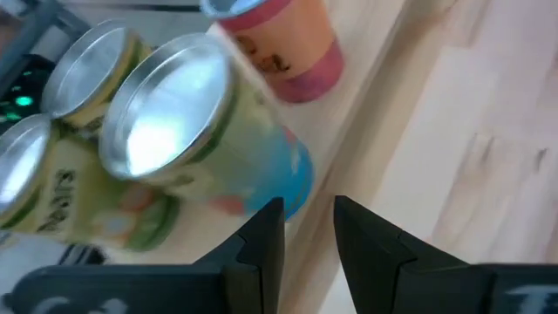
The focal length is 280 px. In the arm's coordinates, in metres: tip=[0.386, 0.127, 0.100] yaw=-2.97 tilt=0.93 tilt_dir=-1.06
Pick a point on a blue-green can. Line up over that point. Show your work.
Blue-green can: at (210, 131)
Going straight down, the gripper lands at: (358, 255)
Error right in the picture ≈ -0.024 m
Error up in the picture ≈ 0.022 m
Picture right, in the arm's axes = (cos(yaw), sin(yaw)) = (cos(-2.97), sin(-2.97)) = (-0.985, -0.171)
Picture up, in the arm's axes = (-sin(yaw), cos(yaw)) = (0.171, -0.985)
Move = error right × picture right + error up × picture up = -0.024 × (-0.985, -0.171) + 0.022 × (0.171, -0.985) = (0.027, -0.018) m
Target = tip + move = (0.386, 0.127) + (0.027, -0.018) = (0.413, 0.109) m
Distance to move = √(0.027² + (-0.018)²) = 0.032 m
Lined up before moving (within 0.02 m)? 0.032 ≥ 0.02, so no
